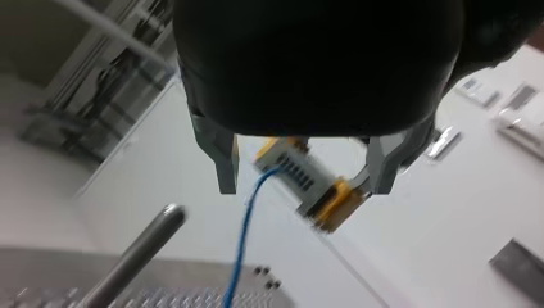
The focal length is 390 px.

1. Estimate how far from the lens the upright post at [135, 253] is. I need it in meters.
0.2 meters
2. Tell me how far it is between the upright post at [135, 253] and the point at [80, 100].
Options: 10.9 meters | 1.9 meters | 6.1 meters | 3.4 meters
1.9 meters
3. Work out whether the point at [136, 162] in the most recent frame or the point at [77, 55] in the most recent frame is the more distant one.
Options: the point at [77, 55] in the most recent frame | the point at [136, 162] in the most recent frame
the point at [77, 55] in the most recent frame
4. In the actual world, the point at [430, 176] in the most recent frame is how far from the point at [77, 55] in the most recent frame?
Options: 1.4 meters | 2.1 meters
2.1 meters
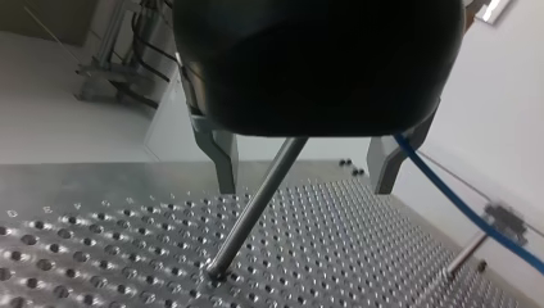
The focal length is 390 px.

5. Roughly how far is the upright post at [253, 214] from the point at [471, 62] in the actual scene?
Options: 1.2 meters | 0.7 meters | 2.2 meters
1.2 meters
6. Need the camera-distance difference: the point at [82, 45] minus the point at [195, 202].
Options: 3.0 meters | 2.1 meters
2.1 meters
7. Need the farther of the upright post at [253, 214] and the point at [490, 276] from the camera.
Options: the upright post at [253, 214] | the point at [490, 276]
the point at [490, 276]
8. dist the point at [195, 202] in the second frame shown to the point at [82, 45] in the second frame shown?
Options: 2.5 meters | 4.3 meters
2.5 meters
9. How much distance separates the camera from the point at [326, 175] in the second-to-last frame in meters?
0.2 meters
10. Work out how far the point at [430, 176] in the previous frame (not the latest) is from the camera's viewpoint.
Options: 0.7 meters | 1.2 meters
1.2 meters
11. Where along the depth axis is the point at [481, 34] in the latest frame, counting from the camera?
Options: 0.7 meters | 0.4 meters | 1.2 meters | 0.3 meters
1.2 meters
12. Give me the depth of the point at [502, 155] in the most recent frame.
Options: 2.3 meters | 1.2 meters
1.2 meters
